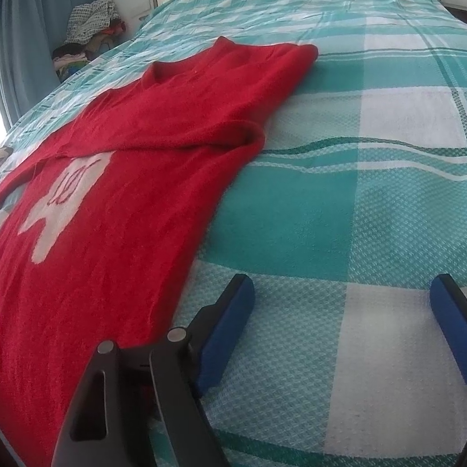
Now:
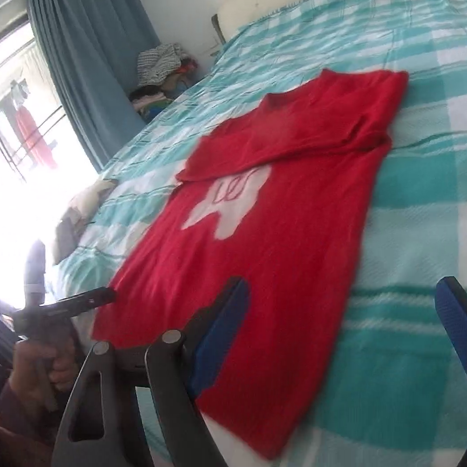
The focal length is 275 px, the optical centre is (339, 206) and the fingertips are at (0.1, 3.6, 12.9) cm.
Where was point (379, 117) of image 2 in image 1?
[258, 101]
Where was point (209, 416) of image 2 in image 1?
out of view
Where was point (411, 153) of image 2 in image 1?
[290, 163]
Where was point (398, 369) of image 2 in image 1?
out of view
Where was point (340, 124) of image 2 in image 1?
[207, 106]
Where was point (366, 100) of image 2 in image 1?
[252, 77]
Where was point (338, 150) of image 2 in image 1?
[186, 145]
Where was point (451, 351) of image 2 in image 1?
out of view
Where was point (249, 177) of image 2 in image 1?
[87, 170]
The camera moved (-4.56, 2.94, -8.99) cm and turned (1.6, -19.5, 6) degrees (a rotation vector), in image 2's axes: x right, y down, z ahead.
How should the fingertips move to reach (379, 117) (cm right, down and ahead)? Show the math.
Same point in image 1: (258, 101)
Lens distortion: too large to triangulate
Depth by eye ≈ 29.1 cm
Right of the camera ≈ 4.4 cm
Down from the camera ≈ -9.8 cm
Offset = (right, down, depth) - fingertips = (4.4, -9.8, 29.1) - (0.1, 3.6, 12.9) = (4.3, -13.4, 16.2) cm
Between the fingers? no
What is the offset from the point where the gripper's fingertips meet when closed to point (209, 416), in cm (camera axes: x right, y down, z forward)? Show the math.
Same point in image 1: out of view, so can't triangulate
Depth by eye ≈ 13.4 cm
Right of the camera ≈ -9.1 cm
Down from the camera ≈ 14.7 cm
Offset = (right, down, depth) - fingertips = (-9.1, 14.7, 13.4) - (0.1, 3.6, 12.9) = (-9.2, 11.1, 0.5) cm
Between the fingers? no
